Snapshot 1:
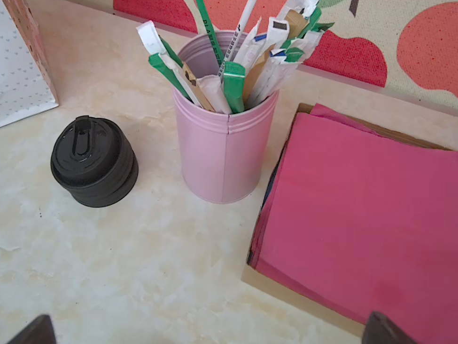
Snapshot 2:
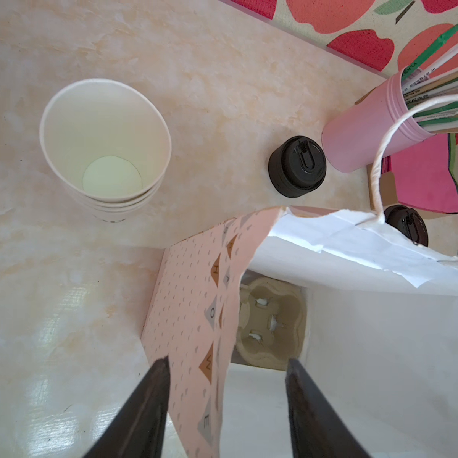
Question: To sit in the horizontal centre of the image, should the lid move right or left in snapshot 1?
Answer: Right

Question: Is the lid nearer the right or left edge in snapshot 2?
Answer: Right

